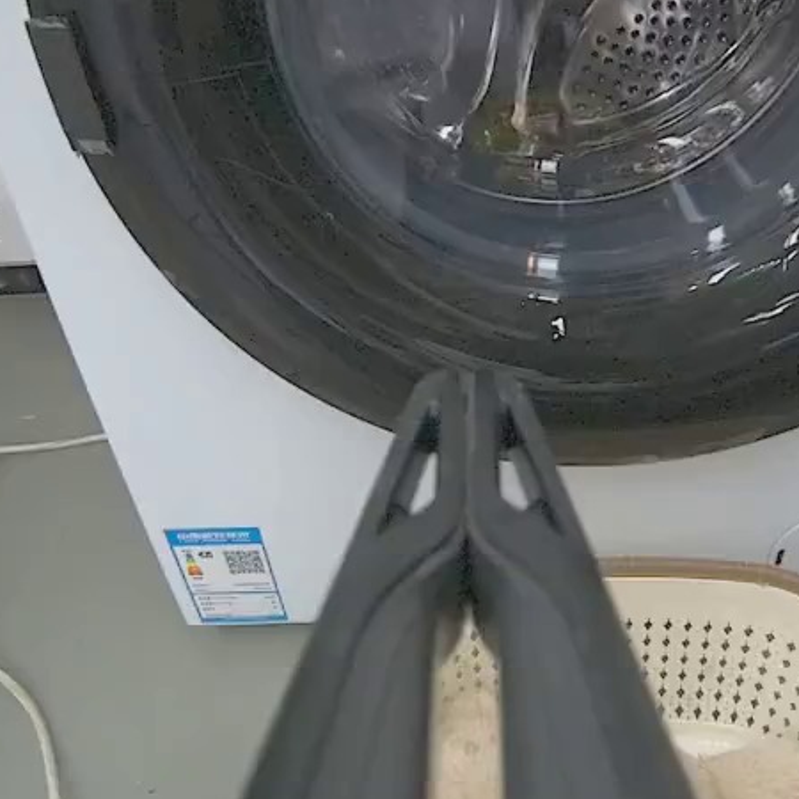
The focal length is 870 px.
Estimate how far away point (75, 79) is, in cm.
36.8
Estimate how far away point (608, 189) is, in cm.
49.1
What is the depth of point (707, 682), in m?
0.582
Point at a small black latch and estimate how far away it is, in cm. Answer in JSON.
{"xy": [84, 118], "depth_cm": 38.1}
